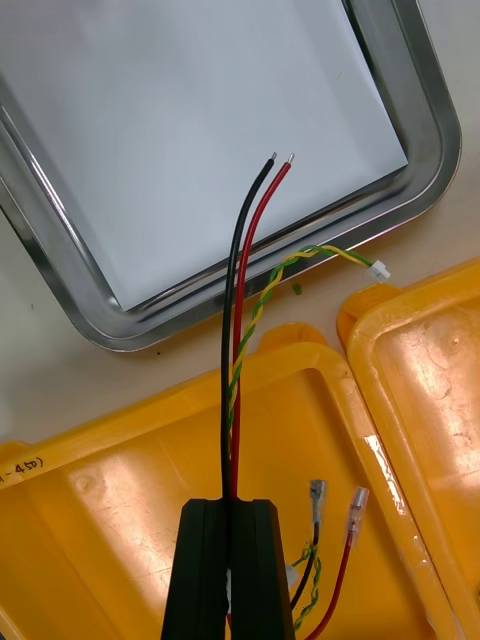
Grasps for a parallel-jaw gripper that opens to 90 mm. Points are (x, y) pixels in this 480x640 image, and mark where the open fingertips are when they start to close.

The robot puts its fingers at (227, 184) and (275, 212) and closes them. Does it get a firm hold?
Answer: Yes

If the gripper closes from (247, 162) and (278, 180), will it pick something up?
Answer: No

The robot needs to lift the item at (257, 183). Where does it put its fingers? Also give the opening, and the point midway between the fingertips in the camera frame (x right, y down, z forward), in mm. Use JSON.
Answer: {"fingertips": [[205, 195], [288, 217]], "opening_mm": 51, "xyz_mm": [9, -67, 235]}

